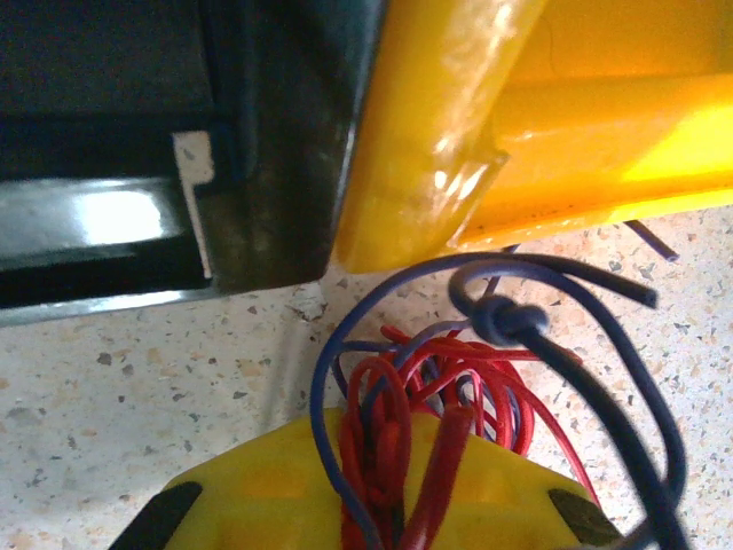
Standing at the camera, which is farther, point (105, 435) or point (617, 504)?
point (617, 504)

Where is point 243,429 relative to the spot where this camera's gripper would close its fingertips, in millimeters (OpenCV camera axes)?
(-28, -1, 2)

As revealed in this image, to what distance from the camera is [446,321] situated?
0.10m

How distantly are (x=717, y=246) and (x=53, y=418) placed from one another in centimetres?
17.1

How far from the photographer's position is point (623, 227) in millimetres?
116

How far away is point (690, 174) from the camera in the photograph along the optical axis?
0.07 metres

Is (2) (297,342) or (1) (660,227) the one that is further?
(1) (660,227)

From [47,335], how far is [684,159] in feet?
0.36

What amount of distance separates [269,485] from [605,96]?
0.07 metres

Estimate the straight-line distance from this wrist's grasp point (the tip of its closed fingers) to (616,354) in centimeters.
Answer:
7.6

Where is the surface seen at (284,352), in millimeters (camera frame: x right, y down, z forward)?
(-17, 16, 94)

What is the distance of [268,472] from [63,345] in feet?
0.15

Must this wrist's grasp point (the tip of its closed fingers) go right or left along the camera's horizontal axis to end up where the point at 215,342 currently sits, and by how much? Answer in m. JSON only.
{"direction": "left", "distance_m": 0.031}

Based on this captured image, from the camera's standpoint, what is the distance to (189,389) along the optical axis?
0.09m

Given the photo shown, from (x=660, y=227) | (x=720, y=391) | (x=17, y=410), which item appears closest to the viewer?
(x=17, y=410)

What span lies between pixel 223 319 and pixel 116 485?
4.0 centimetres

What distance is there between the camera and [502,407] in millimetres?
98

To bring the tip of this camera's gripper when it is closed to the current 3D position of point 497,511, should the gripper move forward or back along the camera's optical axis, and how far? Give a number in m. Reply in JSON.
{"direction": "back", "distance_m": 0.035}

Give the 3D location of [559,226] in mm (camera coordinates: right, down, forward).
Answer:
(29, -7, 67)

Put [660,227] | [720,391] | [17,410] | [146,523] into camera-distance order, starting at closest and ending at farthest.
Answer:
[146,523], [17,410], [660,227], [720,391]

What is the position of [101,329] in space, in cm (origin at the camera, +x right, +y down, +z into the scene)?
(-4.9, 1.0, 8.2)

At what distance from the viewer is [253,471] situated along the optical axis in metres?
0.07

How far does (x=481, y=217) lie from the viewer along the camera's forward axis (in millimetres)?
61

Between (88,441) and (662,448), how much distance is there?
15.7 centimetres

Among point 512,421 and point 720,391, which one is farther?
point 720,391

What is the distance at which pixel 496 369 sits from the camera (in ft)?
0.32

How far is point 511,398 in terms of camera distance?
101mm
